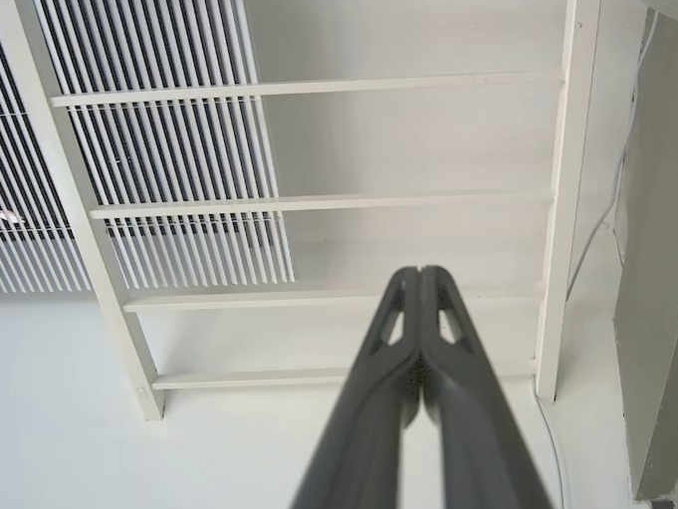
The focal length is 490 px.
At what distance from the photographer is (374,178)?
1.059 meters

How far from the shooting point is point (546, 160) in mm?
979

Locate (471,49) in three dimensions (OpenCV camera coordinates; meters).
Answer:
(0.261, -0.403, 0.917)

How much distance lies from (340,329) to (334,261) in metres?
0.154

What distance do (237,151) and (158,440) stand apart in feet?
2.122

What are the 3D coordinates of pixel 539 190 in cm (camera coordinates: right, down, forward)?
(33.8, -10.8, 78.1)

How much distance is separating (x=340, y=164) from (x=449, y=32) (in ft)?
1.134

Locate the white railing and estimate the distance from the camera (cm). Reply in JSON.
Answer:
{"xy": [306, 87], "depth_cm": 75.6}

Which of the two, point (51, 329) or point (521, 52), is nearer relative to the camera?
point (521, 52)

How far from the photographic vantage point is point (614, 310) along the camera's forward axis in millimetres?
998

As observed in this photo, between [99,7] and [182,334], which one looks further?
[182,334]

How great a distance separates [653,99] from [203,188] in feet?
2.650

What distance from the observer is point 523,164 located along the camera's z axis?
3.269 ft

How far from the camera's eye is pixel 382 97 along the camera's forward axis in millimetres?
980

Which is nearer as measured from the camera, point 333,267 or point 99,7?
point 99,7

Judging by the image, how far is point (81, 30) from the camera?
2.635ft

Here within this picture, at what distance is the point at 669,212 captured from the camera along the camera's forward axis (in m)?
0.729

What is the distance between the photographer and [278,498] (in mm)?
1006
